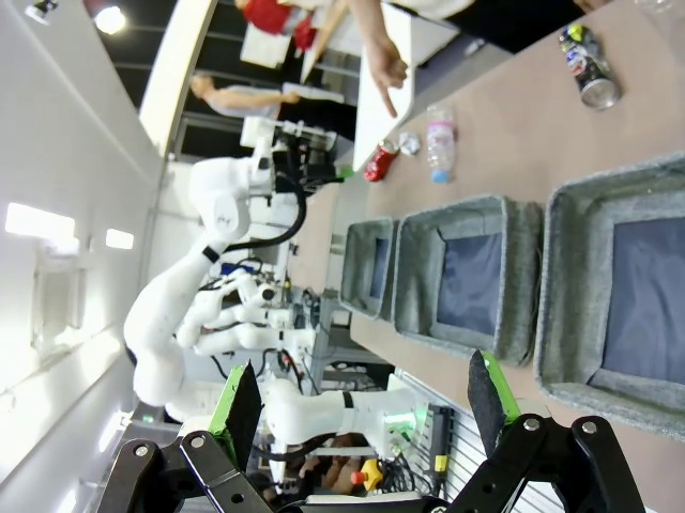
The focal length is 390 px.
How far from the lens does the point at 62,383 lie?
247.1 cm

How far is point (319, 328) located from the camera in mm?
2032

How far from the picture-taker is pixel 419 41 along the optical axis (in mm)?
2231

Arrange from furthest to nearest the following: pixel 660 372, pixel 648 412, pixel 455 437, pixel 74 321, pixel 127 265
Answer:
pixel 127 265, pixel 74 321, pixel 455 437, pixel 660 372, pixel 648 412

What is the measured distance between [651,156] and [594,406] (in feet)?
0.89

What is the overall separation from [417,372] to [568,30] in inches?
25.77

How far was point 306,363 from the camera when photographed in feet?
6.71

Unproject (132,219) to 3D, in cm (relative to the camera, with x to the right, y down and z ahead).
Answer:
(-262.1, -58.3, 445.5)

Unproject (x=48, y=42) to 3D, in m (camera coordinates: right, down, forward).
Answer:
(-1.772, -1.362, 1.607)

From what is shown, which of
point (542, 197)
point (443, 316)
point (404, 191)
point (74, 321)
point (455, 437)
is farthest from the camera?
point (74, 321)

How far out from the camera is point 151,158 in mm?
5192

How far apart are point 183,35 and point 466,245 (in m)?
6.69

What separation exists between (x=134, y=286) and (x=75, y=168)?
2564 mm

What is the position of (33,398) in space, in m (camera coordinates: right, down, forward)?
(-2.091, 0.904, 1.975)

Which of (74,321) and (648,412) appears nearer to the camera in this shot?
(648,412)

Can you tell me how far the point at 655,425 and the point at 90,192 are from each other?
381.1cm

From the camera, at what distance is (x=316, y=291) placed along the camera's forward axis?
7.134ft

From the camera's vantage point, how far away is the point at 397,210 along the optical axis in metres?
0.96

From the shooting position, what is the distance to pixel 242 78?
580.2 centimetres

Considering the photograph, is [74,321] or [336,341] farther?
[74,321]

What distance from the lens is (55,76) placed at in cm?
187.9

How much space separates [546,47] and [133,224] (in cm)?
501.3

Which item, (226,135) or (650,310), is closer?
(650,310)
